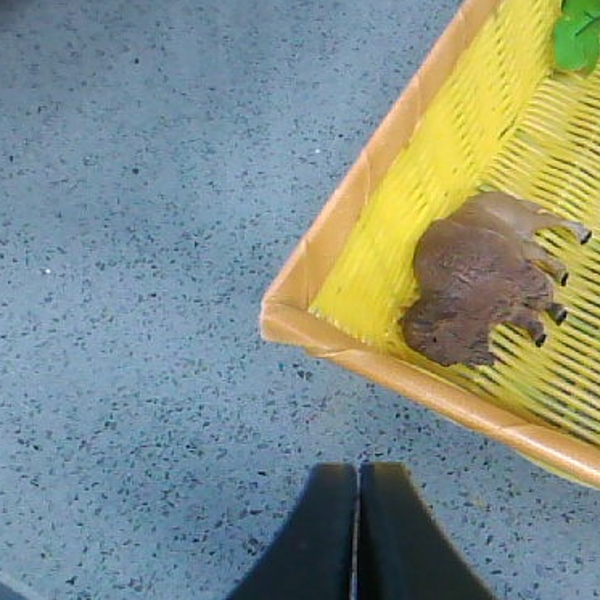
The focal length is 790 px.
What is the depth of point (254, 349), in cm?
32.0
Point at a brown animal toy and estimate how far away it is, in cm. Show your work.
Location: (484, 274)
Edge pixels: (414, 260), (564, 307)
Span in the image = √((564 − 414)² + (307 − 260)²) = 157 px
Actual span ≈ 5.9 cm
Depth = focal length × actual span / span in the image = 790 × 5.9 / 157 = 29.7 cm
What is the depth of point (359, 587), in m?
0.10
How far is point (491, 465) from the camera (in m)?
0.30
